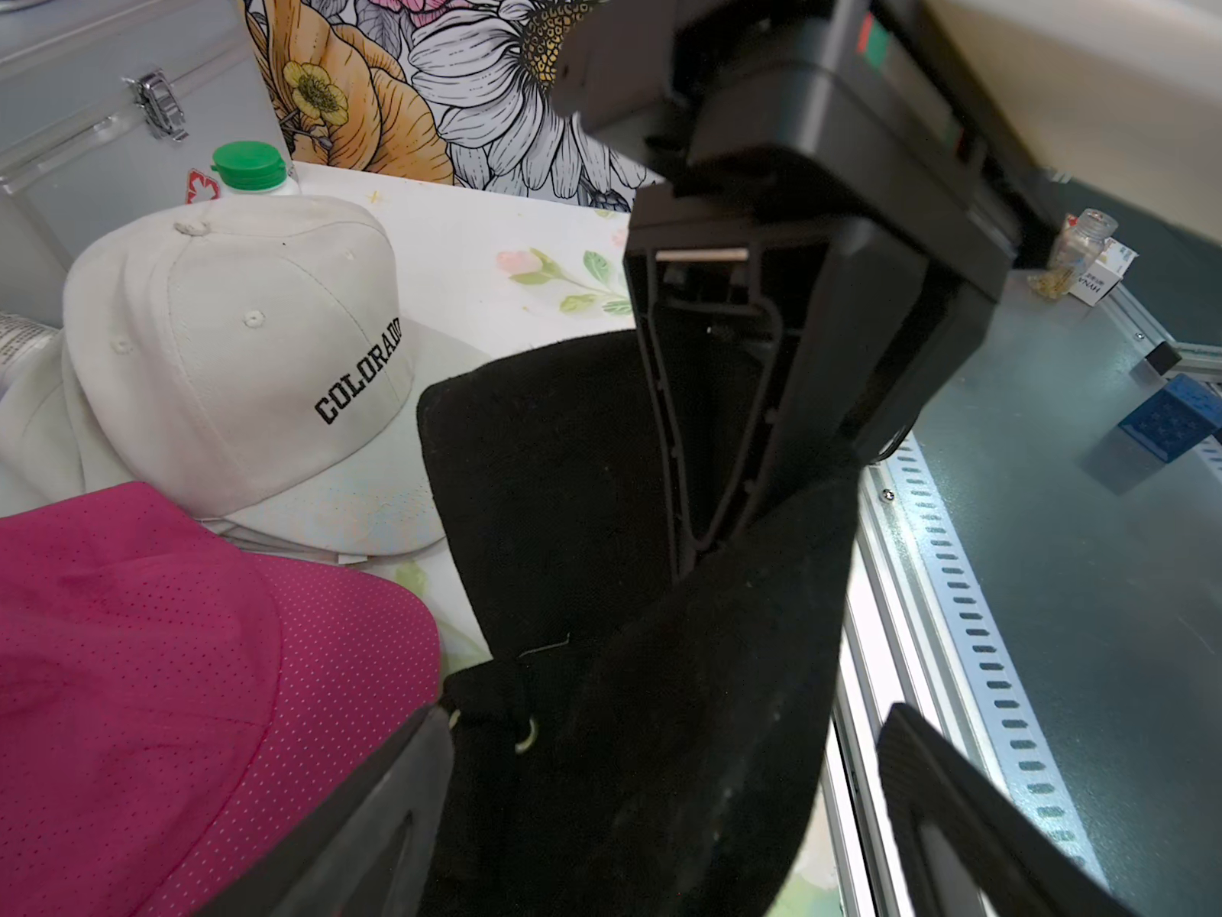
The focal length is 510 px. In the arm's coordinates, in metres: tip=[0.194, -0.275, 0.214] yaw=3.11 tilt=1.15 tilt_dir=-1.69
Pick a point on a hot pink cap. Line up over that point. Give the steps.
Hot pink cap: pixel (152, 675)
Spot straight below the gripper: (587, 825)
Gap right in the image ~ -0.177 m
Gap up in the image ~ 0.038 m
Image right, in the arm's axes = (cos(yaw), sin(yaw)) = (cos(3.11), sin(3.11)) = (-1.000, 0.032)
Image up, in the arm's axes = (-sin(yaw), cos(yaw)) = (-0.032, -1.000)
Move = gap right * image right + gap up * image up = -0.177 * (-1.000, 0.032) + 0.038 * (-0.032, -1.000) = (0.176, -0.044) m
Goal = tip + move = (0.194, -0.275) + (0.176, -0.044) = (0.370, -0.319) m
Length of the move = sqrt(0.176**2 + (-0.044)**2) = 0.181 m
Lined up before moving (within 0.02 m)? 0.181 >= 0.02, so no
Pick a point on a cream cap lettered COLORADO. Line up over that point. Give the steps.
Cream cap lettered COLORADO: pixel (230, 358)
Spot straight below the gripper: (587, 825)
Gap right in the image ~ -0.199 m
Gap up in the image ~ 0.169 m
Image right, in the arm's axes = (cos(yaw), sin(yaw)) = (cos(3.11), sin(3.11)) = (-1.000, 0.032)
Image up, in the arm's axes = (-sin(yaw), cos(yaw)) = (-0.032, -1.000)
Move = gap right * image right + gap up * image up = -0.199 * (-1.000, 0.032) + 0.169 * (-0.032, -1.000) = (0.194, -0.175) m
Goal = tip + move = (0.194, -0.275) + (0.194, -0.175) = (0.388, -0.450) m
Length of the move = sqrt(0.194**2 + (-0.175)**2) = 0.261 m
Lined up before moving (within 0.02 m)? 0.261 >= 0.02, so no
